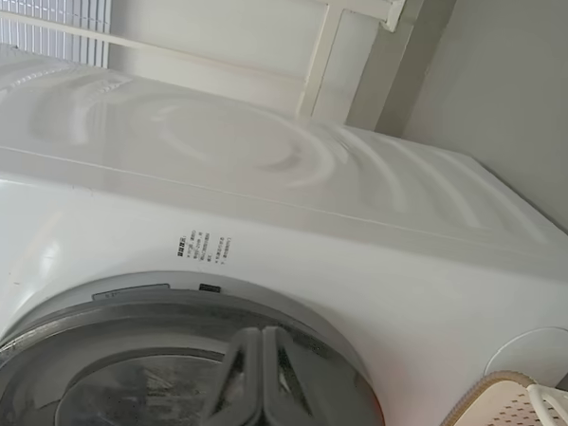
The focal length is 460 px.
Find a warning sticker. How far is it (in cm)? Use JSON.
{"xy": [203, 247], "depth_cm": 41.2}
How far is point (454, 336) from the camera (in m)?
0.470
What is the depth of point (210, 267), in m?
0.420
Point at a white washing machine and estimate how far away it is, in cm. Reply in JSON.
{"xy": [89, 216], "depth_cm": 39.1}
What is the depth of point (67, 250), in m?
0.405
